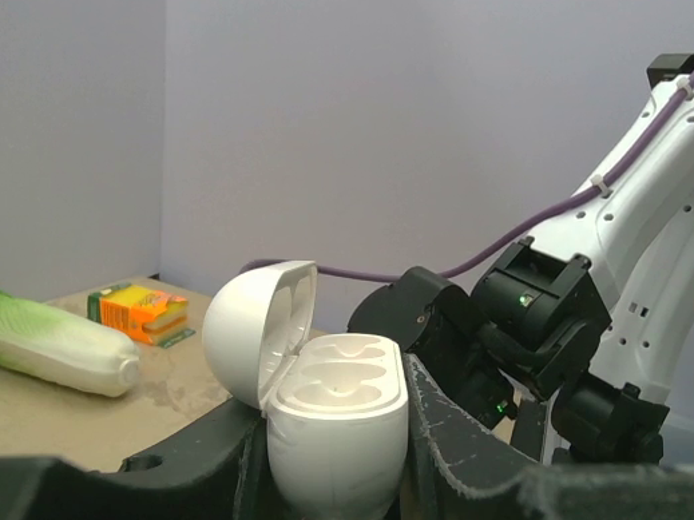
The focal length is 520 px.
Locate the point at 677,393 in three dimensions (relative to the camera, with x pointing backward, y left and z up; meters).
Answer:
(-0.685, -0.460, -0.186)

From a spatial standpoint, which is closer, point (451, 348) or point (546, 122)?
point (451, 348)

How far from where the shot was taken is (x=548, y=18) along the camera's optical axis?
0.672 metres

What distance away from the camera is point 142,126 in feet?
2.985

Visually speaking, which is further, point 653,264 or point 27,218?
point 27,218

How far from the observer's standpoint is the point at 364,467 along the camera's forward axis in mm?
79

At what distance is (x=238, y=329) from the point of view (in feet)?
0.274

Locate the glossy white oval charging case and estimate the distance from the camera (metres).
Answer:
(340, 421), 0.079 metres

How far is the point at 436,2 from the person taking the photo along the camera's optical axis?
28.63 inches

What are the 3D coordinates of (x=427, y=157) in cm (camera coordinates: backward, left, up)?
(-77.1, -11.9, 15.1)

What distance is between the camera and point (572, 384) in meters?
0.437

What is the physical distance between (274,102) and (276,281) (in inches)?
32.18

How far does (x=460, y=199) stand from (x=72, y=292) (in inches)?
24.83

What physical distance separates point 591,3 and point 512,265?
1.596 feet

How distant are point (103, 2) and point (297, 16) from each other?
28.1 cm

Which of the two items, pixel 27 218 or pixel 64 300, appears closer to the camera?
pixel 27 218

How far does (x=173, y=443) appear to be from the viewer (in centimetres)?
8.5

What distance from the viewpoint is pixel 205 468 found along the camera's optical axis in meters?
0.071
